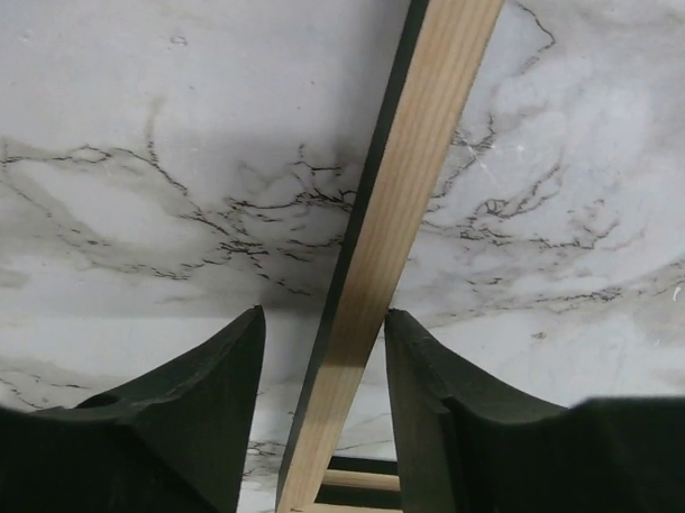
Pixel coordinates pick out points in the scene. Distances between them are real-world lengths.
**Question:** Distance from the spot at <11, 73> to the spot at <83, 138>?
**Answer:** 20 mm

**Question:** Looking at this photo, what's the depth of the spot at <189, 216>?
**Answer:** 133 mm

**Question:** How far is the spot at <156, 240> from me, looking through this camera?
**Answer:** 137 mm

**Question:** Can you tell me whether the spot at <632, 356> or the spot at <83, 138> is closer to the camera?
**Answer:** the spot at <83, 138>

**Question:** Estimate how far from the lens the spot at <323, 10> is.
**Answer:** 106 mm

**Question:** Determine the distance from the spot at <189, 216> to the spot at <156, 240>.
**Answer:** 14 mm

